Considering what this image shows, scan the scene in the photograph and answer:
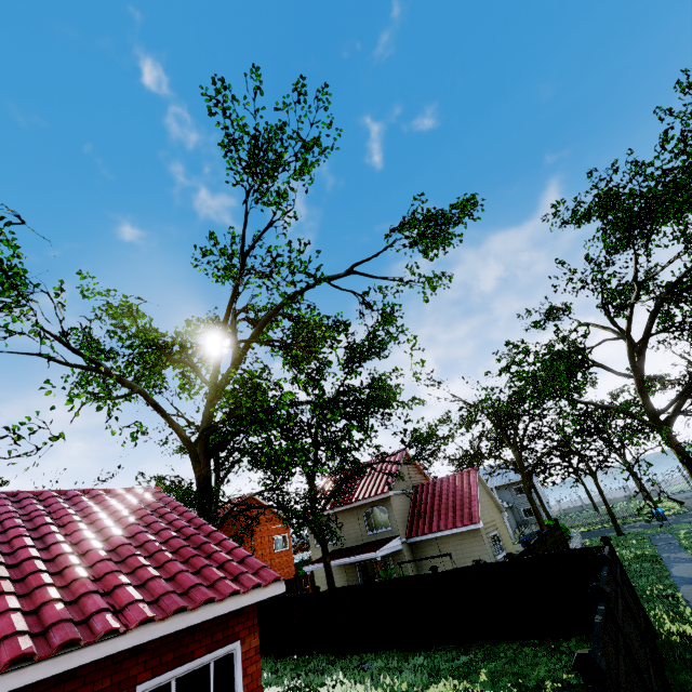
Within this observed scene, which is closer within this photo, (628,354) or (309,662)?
(628,354)

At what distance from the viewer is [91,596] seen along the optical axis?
564cm

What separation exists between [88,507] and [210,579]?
4299 mm

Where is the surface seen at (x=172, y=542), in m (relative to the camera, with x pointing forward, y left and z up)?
(8.07, 4.05, -4.58)

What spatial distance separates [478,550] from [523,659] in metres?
12.0

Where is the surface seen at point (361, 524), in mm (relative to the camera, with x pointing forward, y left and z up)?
(25000, -1133, -12930)

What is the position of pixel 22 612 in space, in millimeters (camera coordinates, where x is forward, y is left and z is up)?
(5082, 4756, -3915)

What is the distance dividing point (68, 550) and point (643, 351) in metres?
19.3

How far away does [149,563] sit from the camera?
273 inches

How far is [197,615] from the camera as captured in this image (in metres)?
6.08

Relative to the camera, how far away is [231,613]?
716 centimetres

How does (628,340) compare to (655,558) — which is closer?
(628,340)

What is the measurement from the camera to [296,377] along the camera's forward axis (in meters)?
21.1

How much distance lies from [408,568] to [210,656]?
19.1 metres

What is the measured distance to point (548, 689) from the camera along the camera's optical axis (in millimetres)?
8477

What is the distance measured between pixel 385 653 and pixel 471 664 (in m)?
4.41

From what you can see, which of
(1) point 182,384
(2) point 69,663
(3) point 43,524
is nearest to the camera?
(2) point 69,663

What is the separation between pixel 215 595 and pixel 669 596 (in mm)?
16295

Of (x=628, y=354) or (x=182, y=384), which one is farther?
(x=182, y=384)

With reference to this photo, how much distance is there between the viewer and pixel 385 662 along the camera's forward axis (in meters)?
12.5

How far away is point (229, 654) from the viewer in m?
6.81

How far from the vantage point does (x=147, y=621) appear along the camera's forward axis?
5684 millimetres

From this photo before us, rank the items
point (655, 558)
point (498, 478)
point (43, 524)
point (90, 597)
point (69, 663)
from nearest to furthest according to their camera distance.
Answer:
point (69, 663)
point (90, 597)
point (43, 524)
point (655, 558)
point (498, 478)
